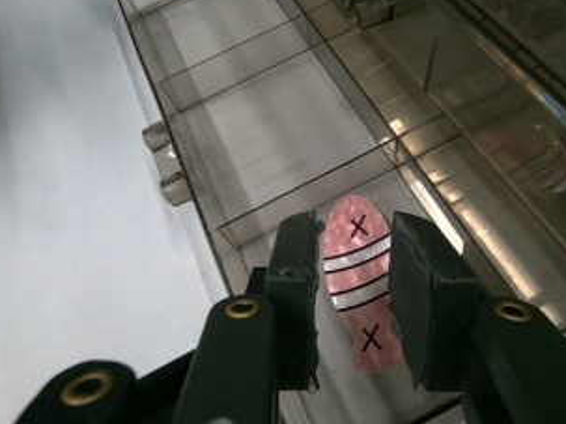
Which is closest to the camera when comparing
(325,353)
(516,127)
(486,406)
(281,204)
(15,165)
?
(486,406)

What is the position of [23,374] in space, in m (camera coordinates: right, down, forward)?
(-0.085, 0.054, 0.140)

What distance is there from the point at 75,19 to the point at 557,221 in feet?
0.81

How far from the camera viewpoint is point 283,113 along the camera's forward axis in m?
0.17

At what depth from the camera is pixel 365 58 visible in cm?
16.7

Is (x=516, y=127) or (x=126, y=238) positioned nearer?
(x=516, y=127)

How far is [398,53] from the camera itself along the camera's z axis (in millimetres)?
120

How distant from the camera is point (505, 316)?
0.200 feet

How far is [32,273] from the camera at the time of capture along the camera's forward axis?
0.516 feet

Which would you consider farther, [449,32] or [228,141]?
[228,141]

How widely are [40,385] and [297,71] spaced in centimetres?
15.1

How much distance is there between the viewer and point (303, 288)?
0.07 metres

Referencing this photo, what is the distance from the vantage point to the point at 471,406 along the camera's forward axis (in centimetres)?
6.6

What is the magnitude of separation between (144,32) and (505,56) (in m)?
0.18

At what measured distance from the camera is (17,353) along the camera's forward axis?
14.3 cm

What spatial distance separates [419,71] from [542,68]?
0.144ft

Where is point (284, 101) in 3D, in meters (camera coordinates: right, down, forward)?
(0.001, -0.046, 0.171)

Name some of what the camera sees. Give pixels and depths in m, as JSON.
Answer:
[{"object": "pink tag", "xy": [353, 279], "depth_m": 0.108}]
